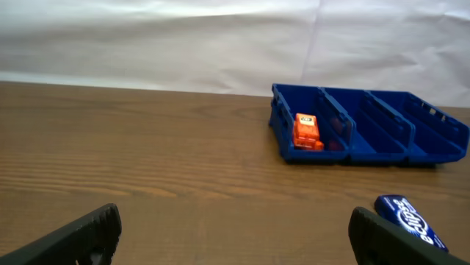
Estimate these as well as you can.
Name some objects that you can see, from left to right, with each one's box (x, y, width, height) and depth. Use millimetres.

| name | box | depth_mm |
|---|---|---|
| blue plastic bin | [270, 84, 199, 80] | 506 |
| orange bottle | [292, 113, 32, 38] | 403 |
| blue eclipse mint tin | [375, 195, 74, 57] | 296 |

